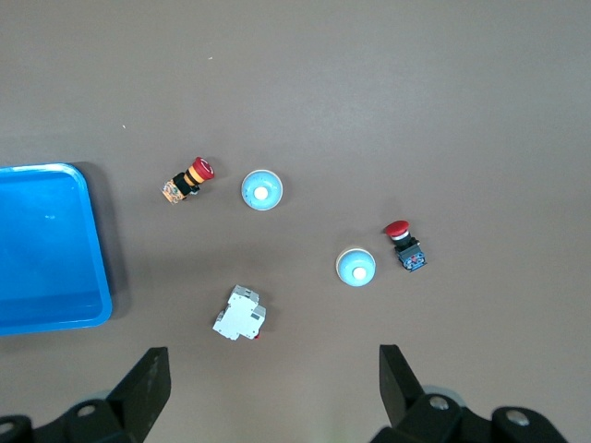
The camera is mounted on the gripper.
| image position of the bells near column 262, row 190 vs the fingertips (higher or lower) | Higher |
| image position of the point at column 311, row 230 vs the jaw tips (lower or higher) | Higher |
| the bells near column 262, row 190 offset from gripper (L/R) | Left 1.5in |
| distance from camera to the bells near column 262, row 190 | 20.9in |
